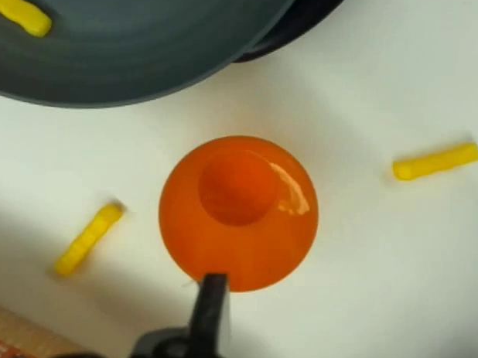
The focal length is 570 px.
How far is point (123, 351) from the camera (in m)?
0.371
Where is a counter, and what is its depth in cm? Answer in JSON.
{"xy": [368, 272], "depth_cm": 36.9}
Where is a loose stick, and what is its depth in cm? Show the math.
Pixel: (87, 240)
Edges: (59, 275), (120, 202)
Span in the image = √((120 - 59)² + (275 - 202)²) = 95 px
Physical span ≈ 5.9 cm
Depth = focal length × physical span / span in the image = 570 × 5.9 / 95 = 35.4 cm
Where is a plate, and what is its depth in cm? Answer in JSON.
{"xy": [136, 41], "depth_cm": 29.5}
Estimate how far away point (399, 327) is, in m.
0.380
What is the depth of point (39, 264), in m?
0.352
